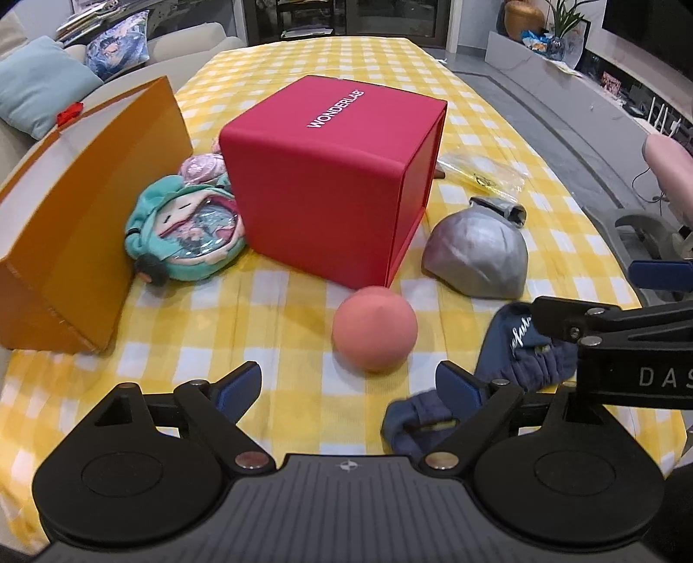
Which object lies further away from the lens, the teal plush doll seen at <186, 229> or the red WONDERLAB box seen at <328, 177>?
The farther one is the teal plush doll.
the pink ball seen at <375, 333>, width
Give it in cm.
Maybe 5 centimetres.
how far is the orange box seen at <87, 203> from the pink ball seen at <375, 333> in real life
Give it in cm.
About 24 centimetres.
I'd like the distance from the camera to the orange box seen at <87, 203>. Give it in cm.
18 centimetres.
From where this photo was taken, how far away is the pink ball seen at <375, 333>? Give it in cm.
Looks like 18 centimetres.
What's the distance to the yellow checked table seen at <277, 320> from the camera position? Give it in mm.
That's 228 millimetres.
